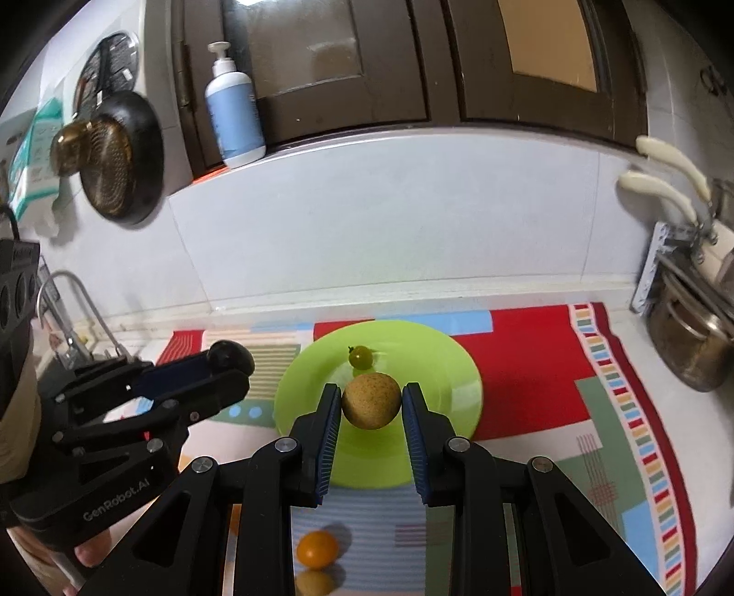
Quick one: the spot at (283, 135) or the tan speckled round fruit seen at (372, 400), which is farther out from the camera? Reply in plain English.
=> I think the spot at (283, 135).
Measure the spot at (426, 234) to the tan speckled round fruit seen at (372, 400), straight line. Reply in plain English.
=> It's about 26 cm.
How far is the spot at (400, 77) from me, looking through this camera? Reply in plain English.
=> Depth: 26 cm.
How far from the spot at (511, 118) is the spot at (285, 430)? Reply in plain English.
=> Roughly 46 cm in a straight line.
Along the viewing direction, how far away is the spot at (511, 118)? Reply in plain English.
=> It's about 27 cm away.
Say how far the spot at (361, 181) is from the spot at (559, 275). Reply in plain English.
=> ~29 cm
